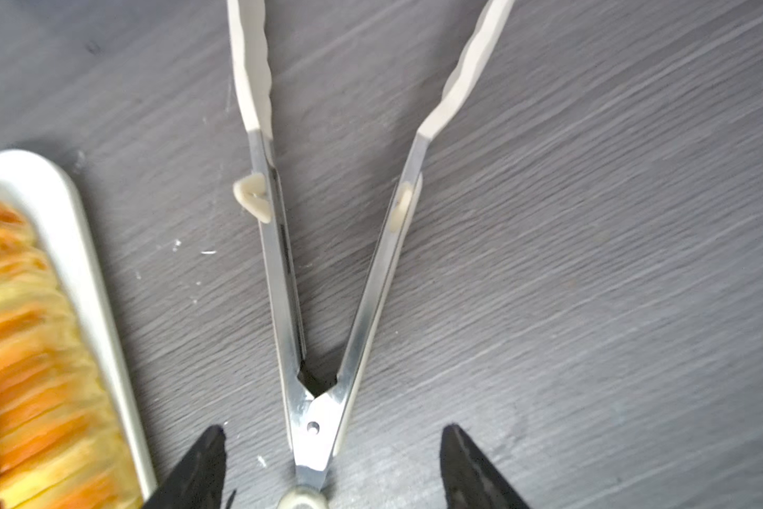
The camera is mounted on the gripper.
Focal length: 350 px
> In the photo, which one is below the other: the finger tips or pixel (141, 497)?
pixel (141, 497)
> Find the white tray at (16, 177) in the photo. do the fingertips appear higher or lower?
lower
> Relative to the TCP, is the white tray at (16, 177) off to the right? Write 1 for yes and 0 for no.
0
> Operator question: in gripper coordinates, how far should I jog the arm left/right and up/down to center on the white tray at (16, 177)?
16.9 cm to the left, 3.1 cm up
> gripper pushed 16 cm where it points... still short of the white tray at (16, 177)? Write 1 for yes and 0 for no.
0
